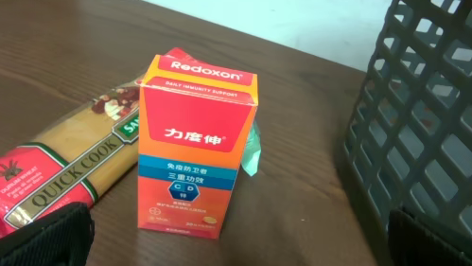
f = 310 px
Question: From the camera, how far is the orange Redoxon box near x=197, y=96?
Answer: 0.175 metres

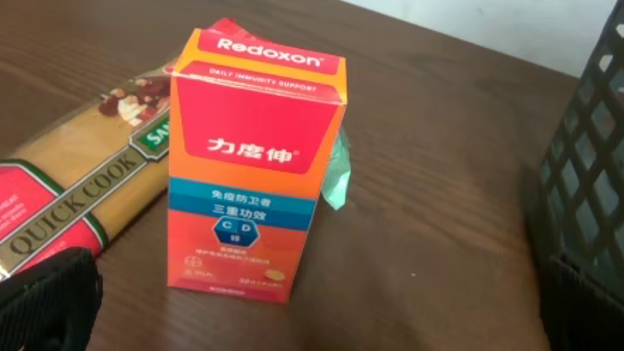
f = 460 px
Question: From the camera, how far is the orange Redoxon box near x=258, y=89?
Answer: 0.175 metres

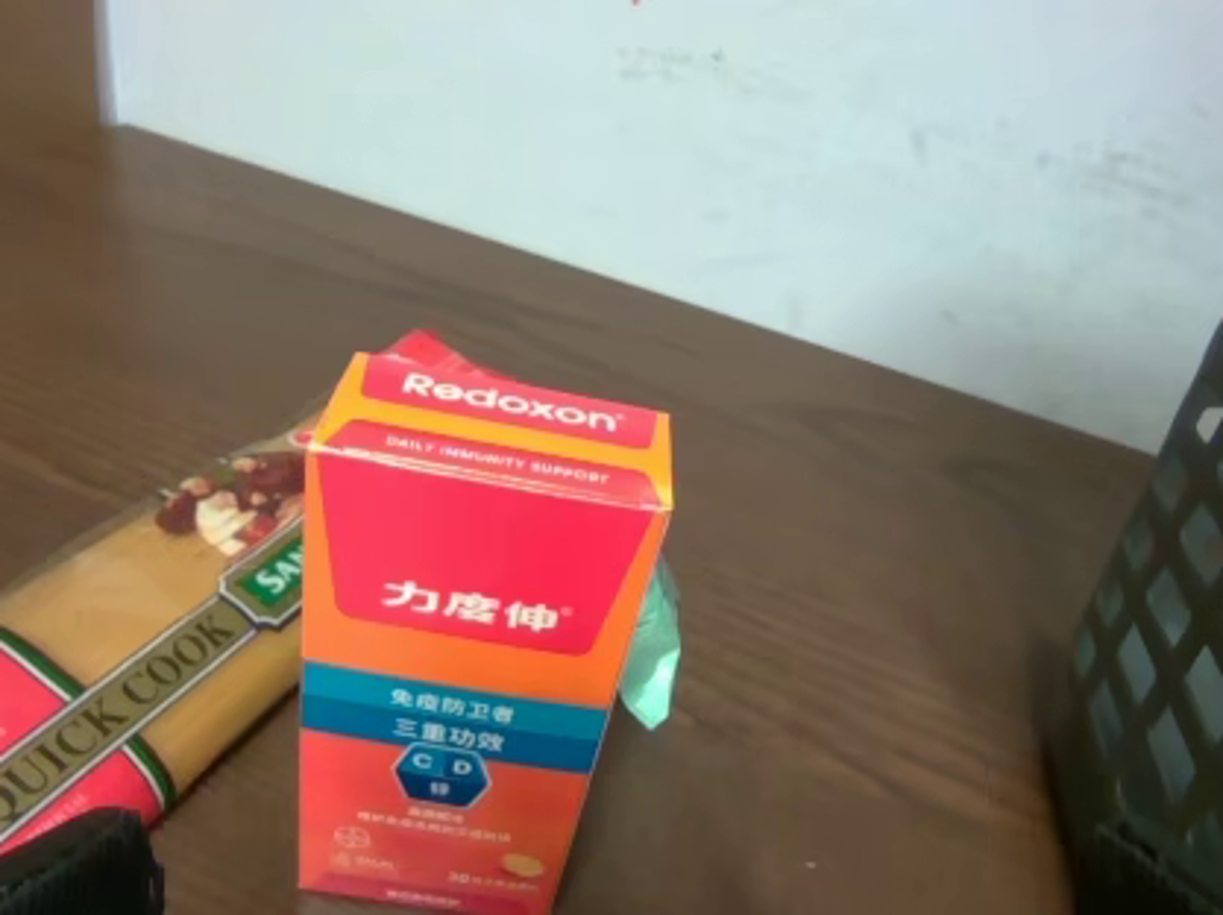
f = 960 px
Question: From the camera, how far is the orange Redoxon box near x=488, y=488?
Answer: 0.176 metres

